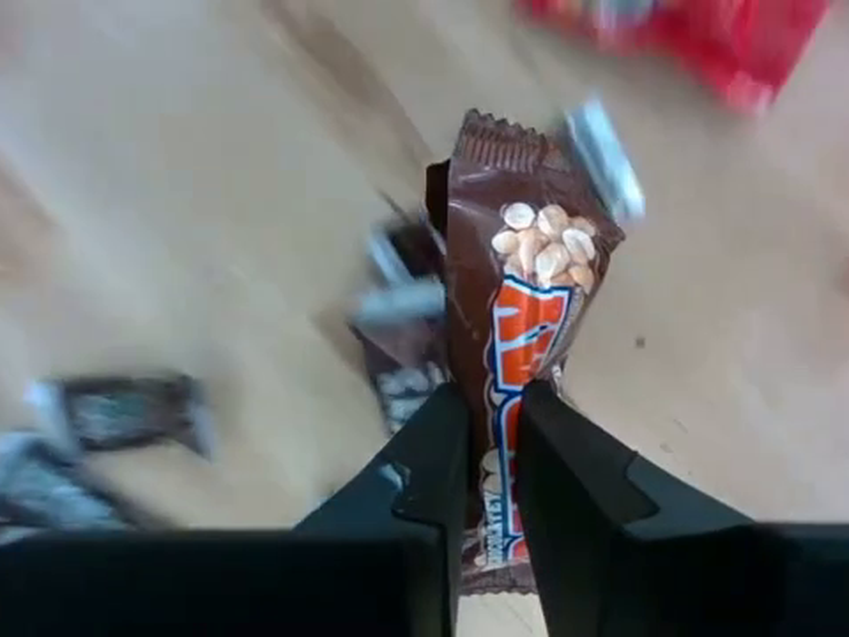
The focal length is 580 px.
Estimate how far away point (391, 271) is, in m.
0.170
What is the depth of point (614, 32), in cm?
14.9
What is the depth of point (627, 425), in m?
0.172
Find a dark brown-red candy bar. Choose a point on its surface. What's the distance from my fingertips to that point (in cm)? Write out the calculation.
Where the fingertips would meet: pixel (501, 411), depth ≈ 10.9 cm
Dark brown-red candy bar: pixel (103, 413), depth ≈ 18.9 cm
Forward = object depth − fingertip depth = 18.9 − 10.9 = 8.0 cm
Right of the fingertips ≈ -12.4 cm
Down from the fingertips ≈ 1.5 cm
Distance = √(forward² + right² + down²) = √(8.0² + (-12.4)² + 1.5²) = 14.8 cm
